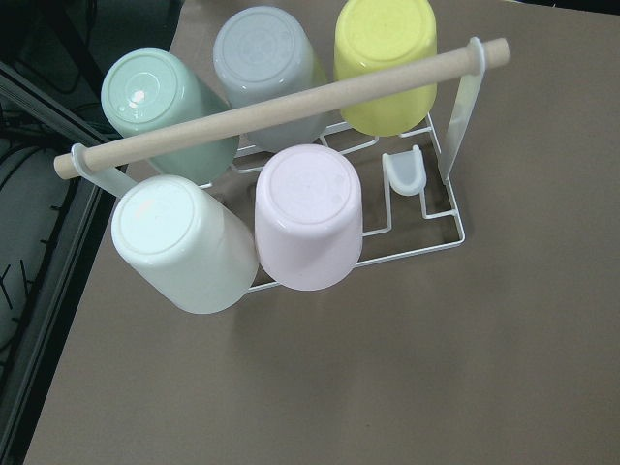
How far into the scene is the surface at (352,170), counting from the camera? 244 millimeters
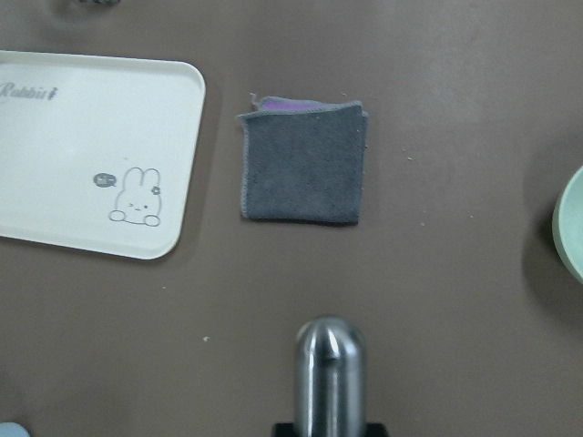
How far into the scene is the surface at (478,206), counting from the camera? 407 millimeters
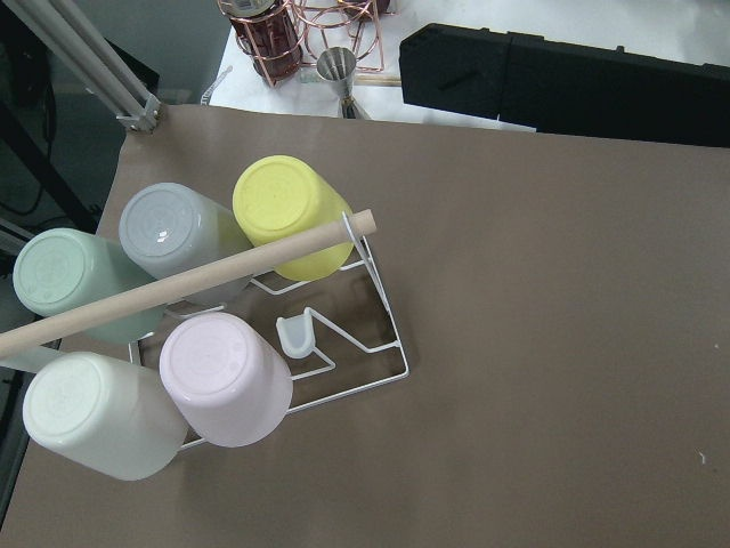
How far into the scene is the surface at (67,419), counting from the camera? 292 millimeters
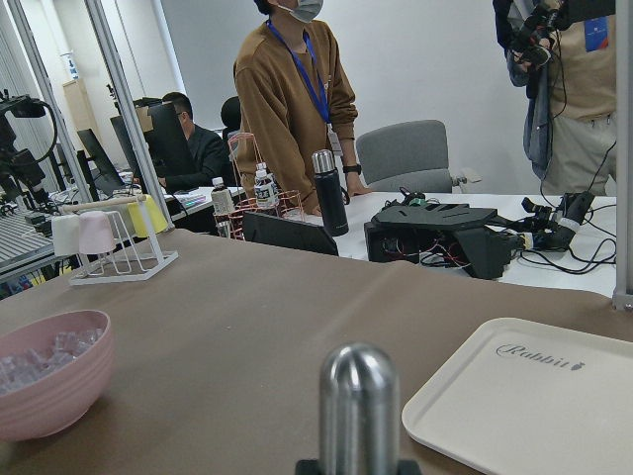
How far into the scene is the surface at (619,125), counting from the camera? 469 millimeters
